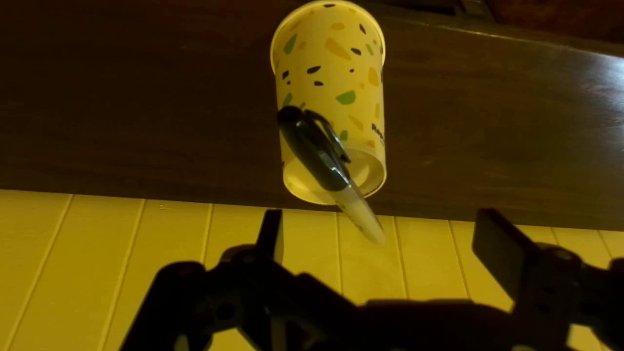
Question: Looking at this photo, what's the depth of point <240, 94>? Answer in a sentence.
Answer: It's roughly 29.7 cm from the lens.

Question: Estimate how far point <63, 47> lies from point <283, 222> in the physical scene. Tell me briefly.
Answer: Approximately 30.0 cm.

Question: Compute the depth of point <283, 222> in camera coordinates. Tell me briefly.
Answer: Roughly 47.4 cm from the viewpoint.

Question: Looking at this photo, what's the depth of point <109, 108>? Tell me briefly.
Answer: Looks like 30.6 cm.

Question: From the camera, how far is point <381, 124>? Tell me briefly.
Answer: About 21.0 cm.

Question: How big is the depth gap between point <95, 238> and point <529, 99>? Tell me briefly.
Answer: Approximately 11.5 cm.

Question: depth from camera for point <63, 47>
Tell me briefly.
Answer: Somewhere near 25.6 cm.

